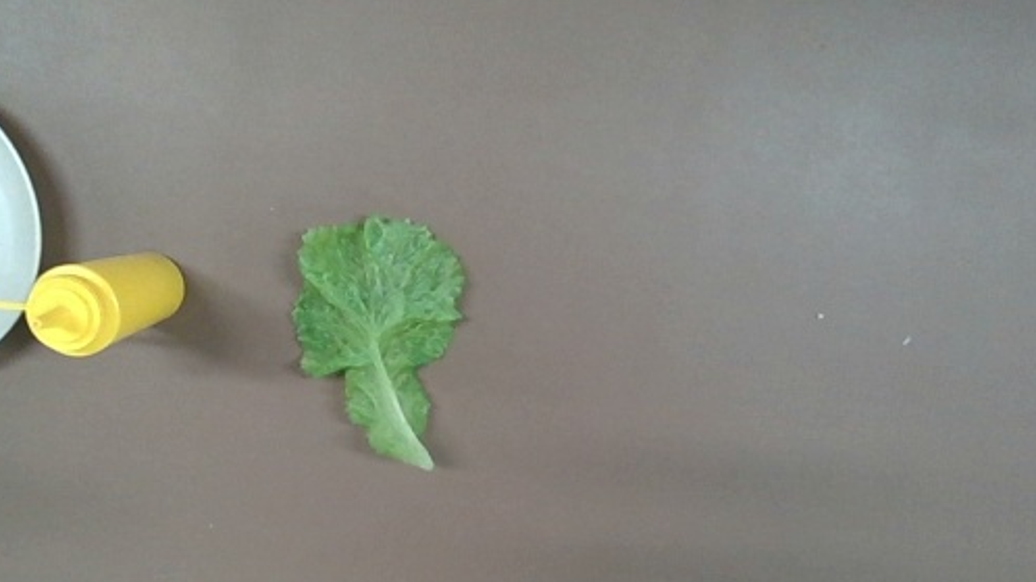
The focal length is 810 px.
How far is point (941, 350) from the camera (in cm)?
56.2
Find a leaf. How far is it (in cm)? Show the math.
Pixel: (377, 314)
Opposite edges: (353, 420), (392, 218)
Span in the image = √((392 − 353)² + (420 − 218)²) = 206 px
True span ≈ 13.8 cm
Distance = focal length × true span / span in the image = 810 × 13.8 / 206 = 54.3 cm
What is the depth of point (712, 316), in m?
0.556
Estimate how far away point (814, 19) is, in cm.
51.3
